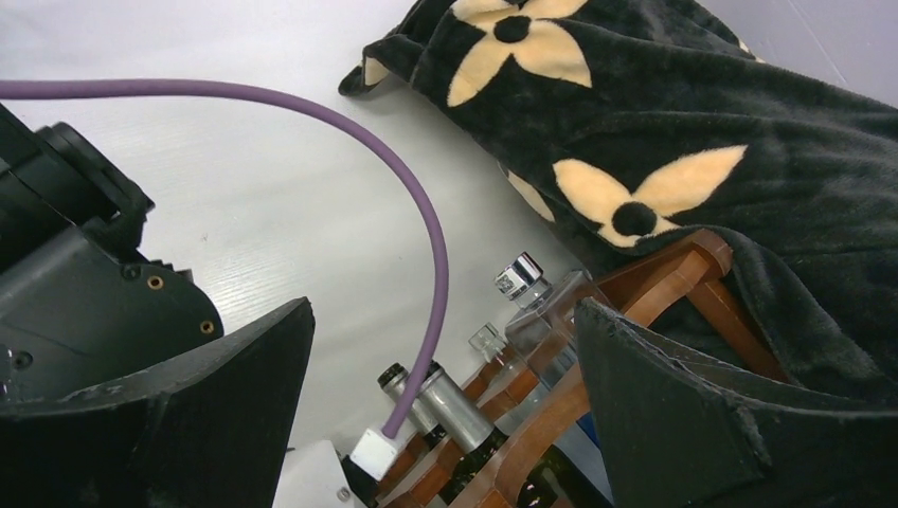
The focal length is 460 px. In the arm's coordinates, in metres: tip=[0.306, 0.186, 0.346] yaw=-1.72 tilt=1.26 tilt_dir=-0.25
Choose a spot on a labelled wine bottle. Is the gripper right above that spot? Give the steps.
Labelled wine bottle: pixel (556, 481)
Spot straight below the gripper: (348, 386)
Gap right in the image ≈ 0.127 m
Gap up in the image ≈ -0.072 m
Image right, in the arm's axes = (cos(yaw), sin(yaw)) = (cos(-1.72), sin(-1.72)) = (-0.149, -0.989)
Image up, in the arm's axes = (-sin(yaw), cos(yaw)) = (0.989, -0.149)
Move = gap right · image right + gap up · image up = 0.127 · (-0.149, -0.989) + (-0.072) · (0.989, -0.149) = (-0.090, -0.115) m
Goal = tip + move = (0.306, 0.186) + (-0.090, -0.115) = (0.216, 0.071) m
Length of the move = √((-0.090)² + (-0.115)²) = 0.146 m
Lined up (within 0.02 m)? 0.146 ≥ 0.02, so no
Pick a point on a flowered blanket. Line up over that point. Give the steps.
Flowered blanket: pixel (659, 138)
Spot straight below the gripper: (348, 386)
Gap right in the image ≈ 0.194 m
Gap up in the image ≈ 0.165 m
Image right, in the arm's axes = (cos(yaw), sin(yaw)) = (cos(-1.72), sin(-1.72)) = (-0.149, -0.989)
Image up, in the arm's axes = (-sin(yaw), cos(yaw)) = (0.989, -0.149)
Move = gap right · image right + gap up · image up = 0.194 · (-0.149, -0.989) + 0.165 · (0.989, -0.149) = (0.134, -0.216) m
Goal = tip + move = (0.306, 0.186) + (0.134, -0.216) = (0.440, -0.030) m
Length of the move = √(0.134² + (-0.216)²) = 0.254 m
Lined up before moving (within 0.02 m)? 0.254 ≥ 0.02, so no
